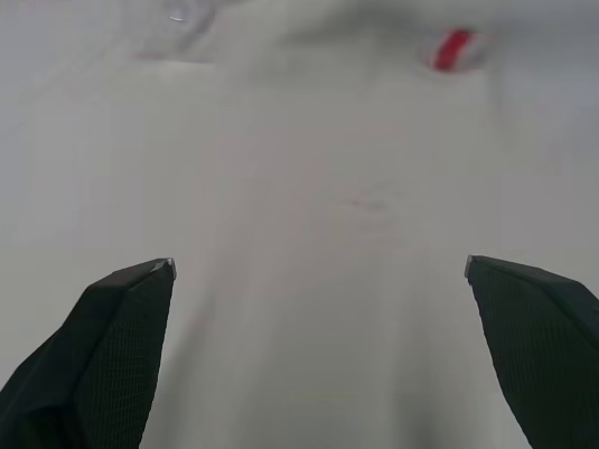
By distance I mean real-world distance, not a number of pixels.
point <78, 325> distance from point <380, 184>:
171 mm.
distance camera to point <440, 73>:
279 mm.
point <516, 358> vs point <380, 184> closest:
Point <516, 358>.
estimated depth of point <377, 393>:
147 mm.
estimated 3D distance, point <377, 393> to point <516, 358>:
72 mm.
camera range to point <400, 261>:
183 mm.
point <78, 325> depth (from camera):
66 mm.
